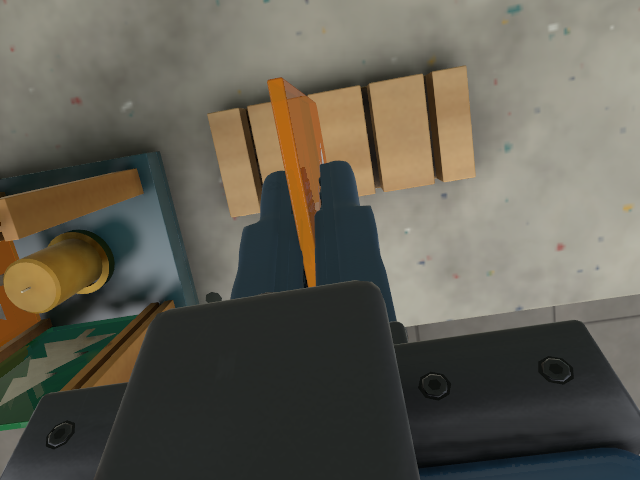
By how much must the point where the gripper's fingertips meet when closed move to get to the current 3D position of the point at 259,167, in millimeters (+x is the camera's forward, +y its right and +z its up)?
(200, -47, 44)

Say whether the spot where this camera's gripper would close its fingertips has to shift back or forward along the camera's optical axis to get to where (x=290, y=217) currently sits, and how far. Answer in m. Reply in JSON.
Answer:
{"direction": "back", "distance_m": 0.031}

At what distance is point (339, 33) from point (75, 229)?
0.26m

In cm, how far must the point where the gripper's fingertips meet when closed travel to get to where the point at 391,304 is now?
7.2

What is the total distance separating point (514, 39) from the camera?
1.089 ft

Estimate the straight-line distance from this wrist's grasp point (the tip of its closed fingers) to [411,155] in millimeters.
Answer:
190

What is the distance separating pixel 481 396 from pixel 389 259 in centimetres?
31.8

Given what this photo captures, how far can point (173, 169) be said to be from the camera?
0.37m

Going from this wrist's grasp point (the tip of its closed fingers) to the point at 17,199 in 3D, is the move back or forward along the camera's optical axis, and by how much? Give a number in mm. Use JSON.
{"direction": "forward", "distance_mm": 55}

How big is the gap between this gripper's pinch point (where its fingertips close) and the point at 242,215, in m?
0.20

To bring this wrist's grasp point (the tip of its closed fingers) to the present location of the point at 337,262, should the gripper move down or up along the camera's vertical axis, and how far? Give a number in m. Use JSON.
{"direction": "down", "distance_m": 0.020}

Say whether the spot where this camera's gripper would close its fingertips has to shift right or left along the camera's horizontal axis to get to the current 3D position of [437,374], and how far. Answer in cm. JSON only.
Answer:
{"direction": "right", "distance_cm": 2.0}

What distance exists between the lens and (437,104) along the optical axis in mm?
317

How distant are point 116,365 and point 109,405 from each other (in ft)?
0.73

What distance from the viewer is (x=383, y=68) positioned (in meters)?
0.34

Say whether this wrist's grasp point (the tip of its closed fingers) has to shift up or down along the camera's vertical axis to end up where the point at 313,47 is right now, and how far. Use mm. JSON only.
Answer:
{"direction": "up", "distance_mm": 133}

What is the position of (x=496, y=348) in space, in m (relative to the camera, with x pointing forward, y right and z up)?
(0.070, 0.028, -0.017)

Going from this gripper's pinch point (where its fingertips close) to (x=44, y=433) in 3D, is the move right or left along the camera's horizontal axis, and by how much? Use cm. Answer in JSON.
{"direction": "left", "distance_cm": 4.4}

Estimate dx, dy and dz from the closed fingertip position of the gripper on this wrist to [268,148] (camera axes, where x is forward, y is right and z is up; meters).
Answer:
(0.173, -0.036, 0.054)

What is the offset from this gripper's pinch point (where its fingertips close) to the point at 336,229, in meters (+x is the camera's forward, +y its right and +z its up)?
(-0.041, 0.007, -0.012)
